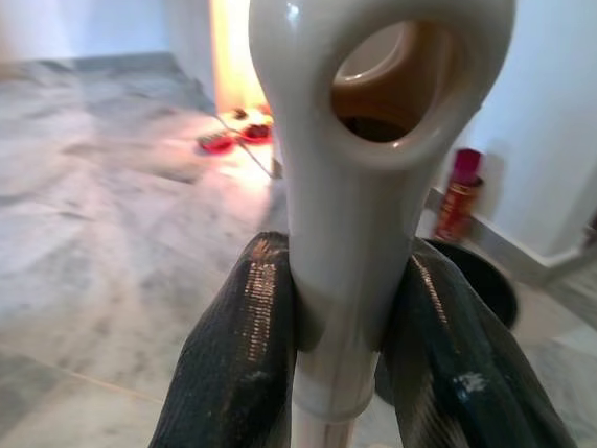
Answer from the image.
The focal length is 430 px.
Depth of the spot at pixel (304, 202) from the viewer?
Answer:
6.3 cm
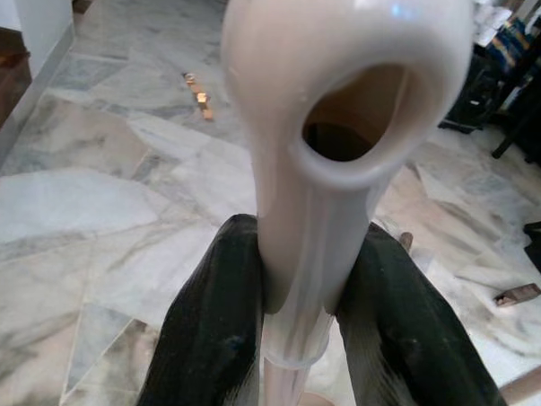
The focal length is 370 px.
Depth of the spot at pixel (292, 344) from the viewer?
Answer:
9.8 cm
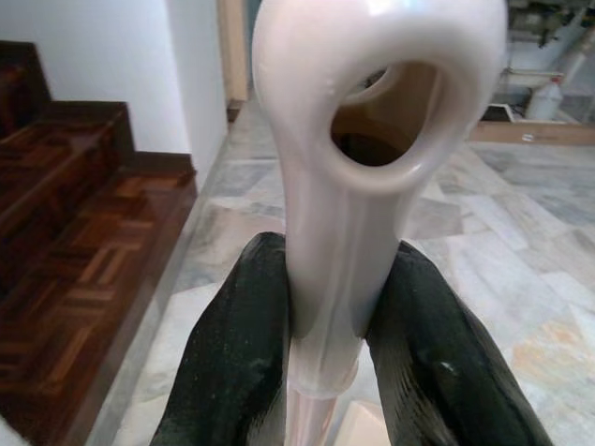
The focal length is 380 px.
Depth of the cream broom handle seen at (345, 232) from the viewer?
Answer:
6.2 cm
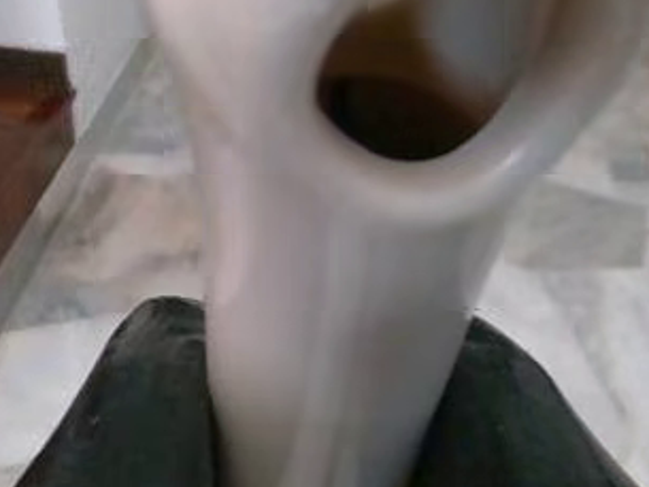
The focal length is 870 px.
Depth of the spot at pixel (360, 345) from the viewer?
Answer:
6.4 cm
